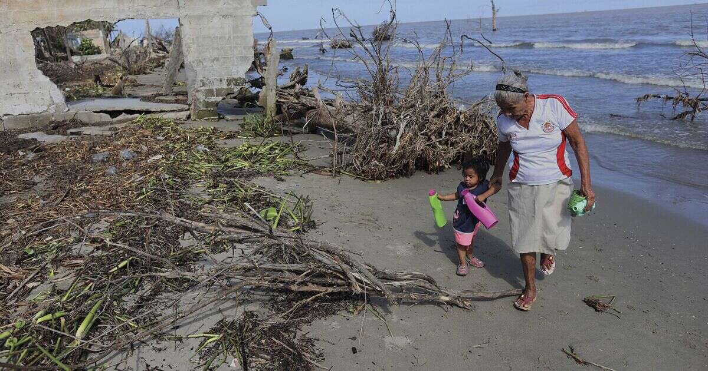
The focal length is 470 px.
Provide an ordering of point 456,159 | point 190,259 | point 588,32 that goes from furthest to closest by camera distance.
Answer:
point 588,32, point 456,159, point 190,259

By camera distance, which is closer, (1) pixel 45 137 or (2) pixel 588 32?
(1) pixel 45 137

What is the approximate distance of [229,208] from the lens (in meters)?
4.82

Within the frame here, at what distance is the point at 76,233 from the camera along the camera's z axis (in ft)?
14.1

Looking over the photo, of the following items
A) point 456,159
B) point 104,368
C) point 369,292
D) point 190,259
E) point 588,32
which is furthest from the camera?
point 588,32

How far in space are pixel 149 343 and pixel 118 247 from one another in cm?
133

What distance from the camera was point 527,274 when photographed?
11.0ft

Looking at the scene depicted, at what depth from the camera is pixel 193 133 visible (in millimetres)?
8359

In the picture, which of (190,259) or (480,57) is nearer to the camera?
(190,259)

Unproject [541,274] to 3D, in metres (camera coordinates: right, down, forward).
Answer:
(1.54, 0.73, 3.87)

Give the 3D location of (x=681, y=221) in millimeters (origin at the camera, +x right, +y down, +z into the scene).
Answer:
(3495, 381, 5023)

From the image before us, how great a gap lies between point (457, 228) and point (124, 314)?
2.52 metres

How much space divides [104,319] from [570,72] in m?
18.1

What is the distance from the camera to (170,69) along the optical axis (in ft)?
42.0

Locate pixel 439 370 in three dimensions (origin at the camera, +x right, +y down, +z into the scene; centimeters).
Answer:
(51, 110, 279)

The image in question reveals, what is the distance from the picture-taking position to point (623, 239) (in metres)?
4.54

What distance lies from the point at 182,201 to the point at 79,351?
7.96 feet

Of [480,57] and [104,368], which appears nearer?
[104,368]

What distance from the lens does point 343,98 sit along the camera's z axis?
807cm

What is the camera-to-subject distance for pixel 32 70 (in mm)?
8844

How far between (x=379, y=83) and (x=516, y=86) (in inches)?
134

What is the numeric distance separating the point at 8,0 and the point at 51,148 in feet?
9.89

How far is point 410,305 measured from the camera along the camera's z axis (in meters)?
3.36
